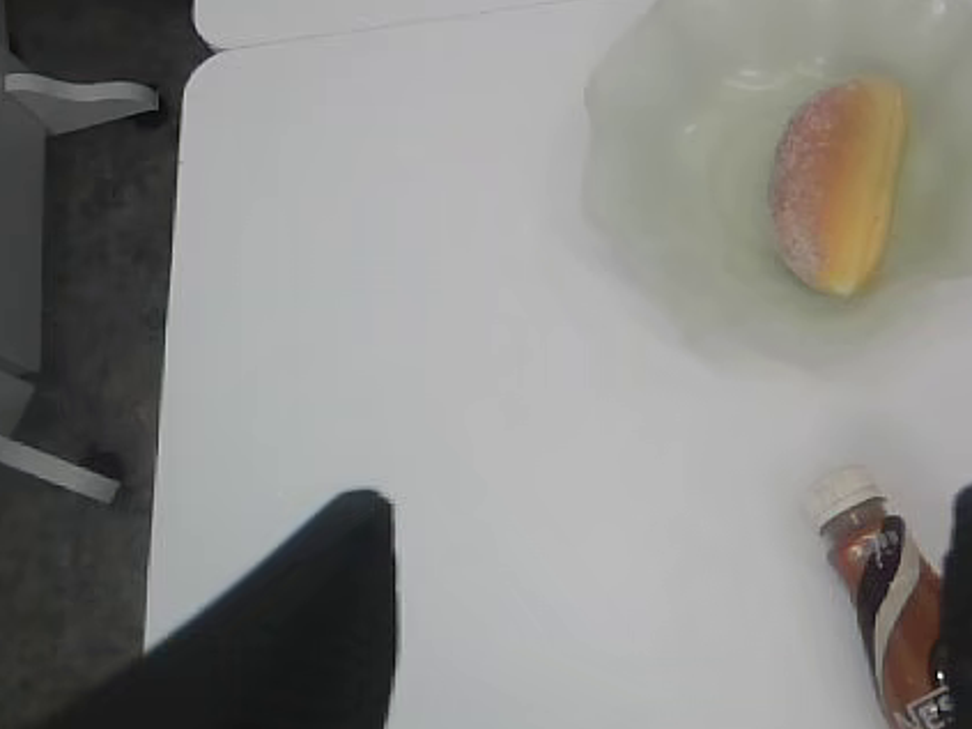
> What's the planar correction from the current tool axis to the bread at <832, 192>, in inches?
Shift 3.2 in right and 3.3 in down.
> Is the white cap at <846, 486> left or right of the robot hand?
Right, that's it.
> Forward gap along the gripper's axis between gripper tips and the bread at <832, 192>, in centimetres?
40.8 cm from the fingertips.
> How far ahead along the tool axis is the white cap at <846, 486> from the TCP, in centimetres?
33.0 cm more.
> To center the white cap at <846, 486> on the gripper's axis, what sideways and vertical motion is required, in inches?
It's 3.3 in right and 7.6 in down.
